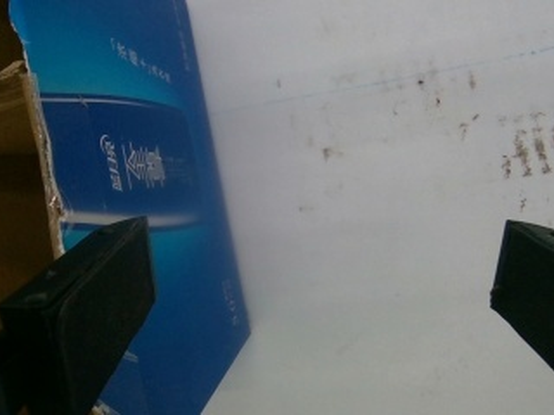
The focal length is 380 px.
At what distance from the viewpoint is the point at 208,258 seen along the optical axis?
22.8 cm

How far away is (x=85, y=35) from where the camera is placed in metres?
0.14

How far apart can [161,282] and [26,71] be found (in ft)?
0.31

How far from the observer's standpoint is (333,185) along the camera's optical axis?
0.26m

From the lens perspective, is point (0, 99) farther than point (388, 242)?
No

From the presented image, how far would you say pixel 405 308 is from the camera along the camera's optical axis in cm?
26.3

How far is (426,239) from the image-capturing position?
0.837 feet

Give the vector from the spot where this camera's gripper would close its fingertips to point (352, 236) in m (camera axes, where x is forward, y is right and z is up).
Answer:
(0.151, 0.041, -0.012)

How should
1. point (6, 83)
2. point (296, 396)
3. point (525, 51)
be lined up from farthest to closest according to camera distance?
1. point (296, 396)
2. point (525, 51)
3. point (6, 83)

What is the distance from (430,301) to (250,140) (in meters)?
0.17

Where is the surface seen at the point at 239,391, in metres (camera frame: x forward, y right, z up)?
(0.291, -0.029, -0.143)

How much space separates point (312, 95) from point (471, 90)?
10.4 centimetres

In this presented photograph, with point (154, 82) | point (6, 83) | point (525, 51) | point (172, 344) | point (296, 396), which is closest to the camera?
point (6, 83)

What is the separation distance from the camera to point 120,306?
0.251 ft

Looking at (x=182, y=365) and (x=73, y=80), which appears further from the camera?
(x=182, y=365)

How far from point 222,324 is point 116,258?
16.7 cm

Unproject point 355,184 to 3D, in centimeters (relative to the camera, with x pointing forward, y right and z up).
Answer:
(26.0, 5.5, 1.6)

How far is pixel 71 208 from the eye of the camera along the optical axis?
4.65 inches

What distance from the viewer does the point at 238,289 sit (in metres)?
0.27

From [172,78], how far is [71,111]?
9.9cm

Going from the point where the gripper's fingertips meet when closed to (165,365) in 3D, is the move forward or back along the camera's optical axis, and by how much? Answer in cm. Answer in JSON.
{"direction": "forward", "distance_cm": 4.7}

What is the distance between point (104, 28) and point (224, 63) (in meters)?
0.12

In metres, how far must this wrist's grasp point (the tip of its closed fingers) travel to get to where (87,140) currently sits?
0.09

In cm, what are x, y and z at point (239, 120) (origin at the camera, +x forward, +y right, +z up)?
(26.9, -2.7, 6.2)

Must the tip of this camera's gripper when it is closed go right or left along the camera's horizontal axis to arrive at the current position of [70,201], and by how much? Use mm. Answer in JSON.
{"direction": "left", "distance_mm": 76}

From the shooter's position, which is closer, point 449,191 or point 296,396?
point 449,191

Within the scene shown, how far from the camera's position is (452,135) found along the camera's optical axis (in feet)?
0.81
